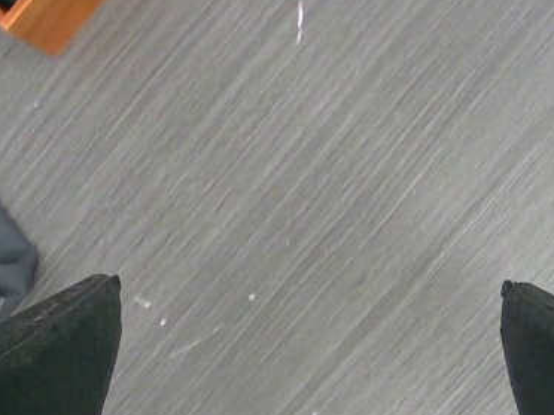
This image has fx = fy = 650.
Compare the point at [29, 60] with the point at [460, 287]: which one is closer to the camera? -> the point at [460, 287]
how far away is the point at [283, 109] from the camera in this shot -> approximately 368 millimetres
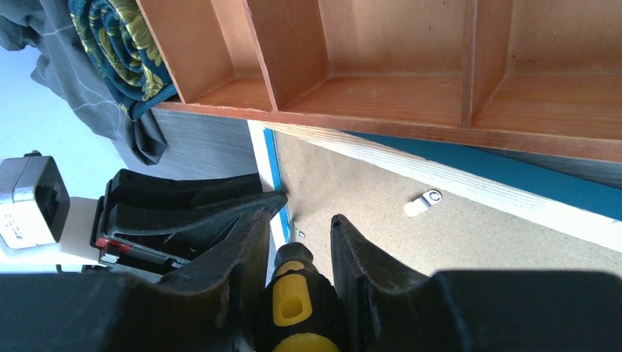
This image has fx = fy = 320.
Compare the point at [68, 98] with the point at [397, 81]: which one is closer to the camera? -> the point at [397, 81]
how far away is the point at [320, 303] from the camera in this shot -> approximately 93 millimetres
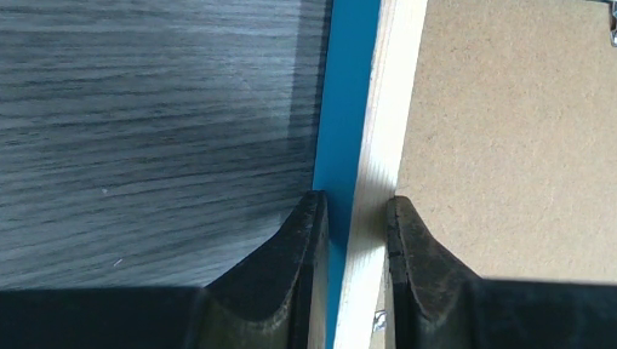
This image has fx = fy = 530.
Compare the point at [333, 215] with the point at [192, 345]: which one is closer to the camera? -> the point at [192, 345]
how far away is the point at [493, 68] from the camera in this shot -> approximately 162 millimetres
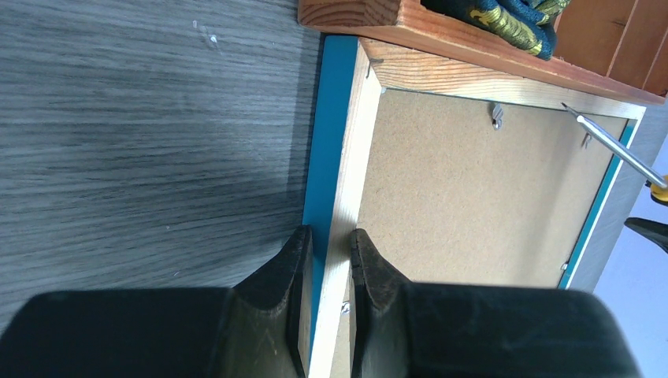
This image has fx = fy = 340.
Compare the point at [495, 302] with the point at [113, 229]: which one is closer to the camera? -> the point at [495, 302]
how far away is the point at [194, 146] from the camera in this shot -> approximately 112 millimetres
